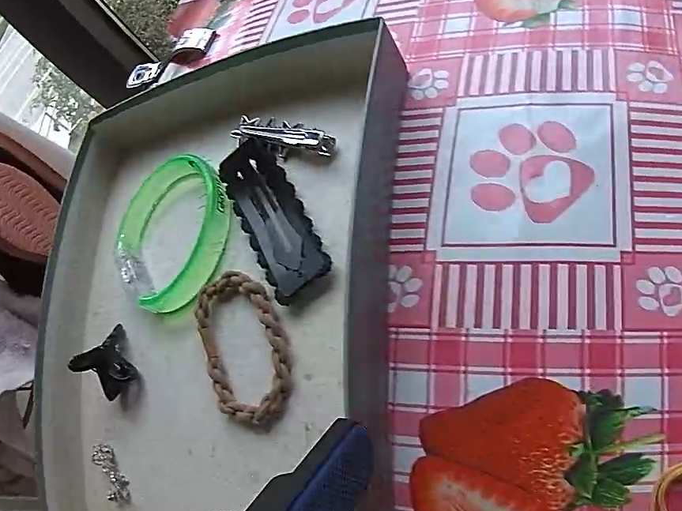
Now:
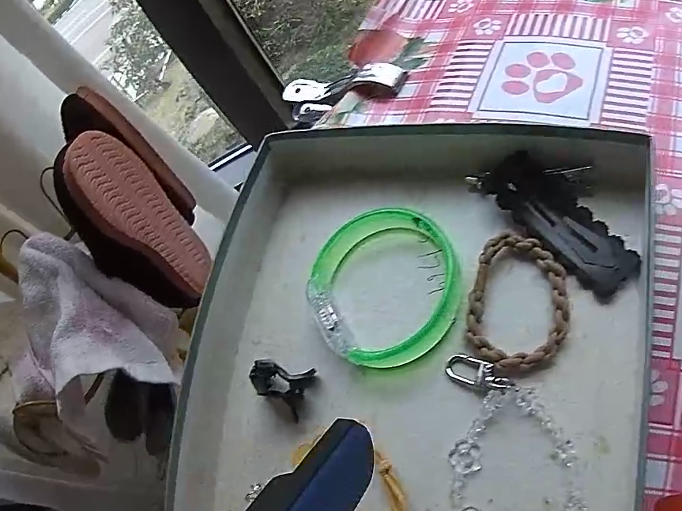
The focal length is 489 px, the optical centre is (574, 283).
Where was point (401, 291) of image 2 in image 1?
[187, 233]
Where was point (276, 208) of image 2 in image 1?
[106, 188]
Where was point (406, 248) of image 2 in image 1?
[193, 192]
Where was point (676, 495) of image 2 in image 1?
[443, 412]
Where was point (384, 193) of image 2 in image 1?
[178, 147]
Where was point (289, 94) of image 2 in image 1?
[132, 81]
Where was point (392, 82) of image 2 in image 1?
[202, 44]
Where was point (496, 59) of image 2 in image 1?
out of view
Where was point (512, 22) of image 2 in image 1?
out of view
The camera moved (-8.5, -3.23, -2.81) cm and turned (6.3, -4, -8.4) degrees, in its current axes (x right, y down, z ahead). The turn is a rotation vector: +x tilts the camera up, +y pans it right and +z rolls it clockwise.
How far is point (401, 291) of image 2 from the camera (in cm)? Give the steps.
Match in image 1: (187, 233)
Lens distortion: too large to triangulate
Depth ≈ 22.0 cm
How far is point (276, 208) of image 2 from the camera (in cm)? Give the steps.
Match in image 1: (106, 188)
Lens distortion: too large to triangulate
Depth ≈ 23.9 cm
